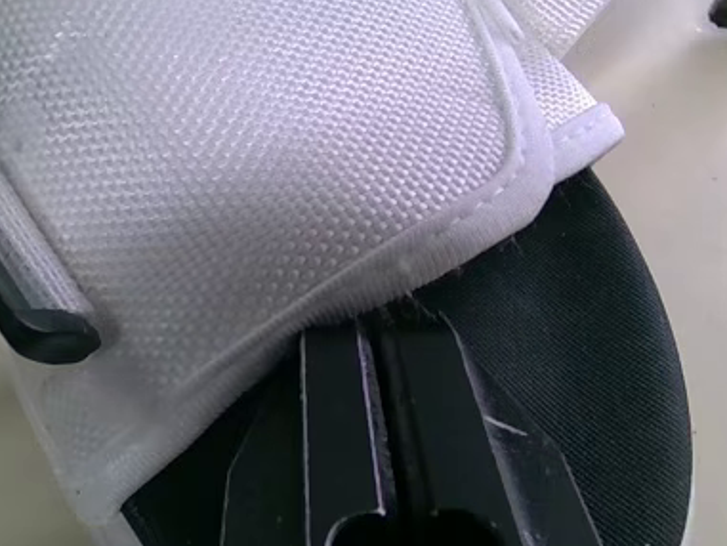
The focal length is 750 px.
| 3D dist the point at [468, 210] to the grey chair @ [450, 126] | not found |
| the point at [321, 403] depth | 7 cm |
| black footbed pixel | [596, 367] |
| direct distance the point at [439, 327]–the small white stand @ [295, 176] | not found |
